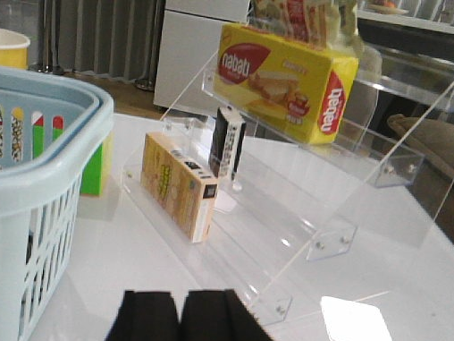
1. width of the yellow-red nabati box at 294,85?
9.2 cm
